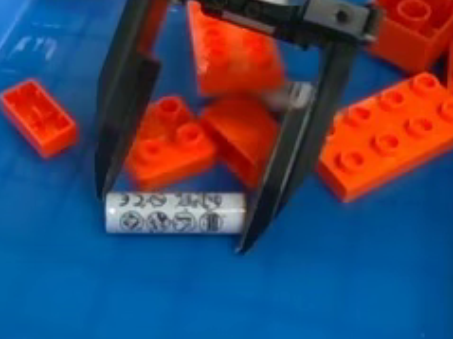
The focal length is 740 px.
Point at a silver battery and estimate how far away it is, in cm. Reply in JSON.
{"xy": [129, 213], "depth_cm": 23.9}
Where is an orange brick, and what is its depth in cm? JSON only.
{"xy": [408, 124], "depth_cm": 25.4}
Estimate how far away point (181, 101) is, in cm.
26.8
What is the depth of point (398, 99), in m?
0.262
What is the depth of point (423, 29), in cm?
27.8
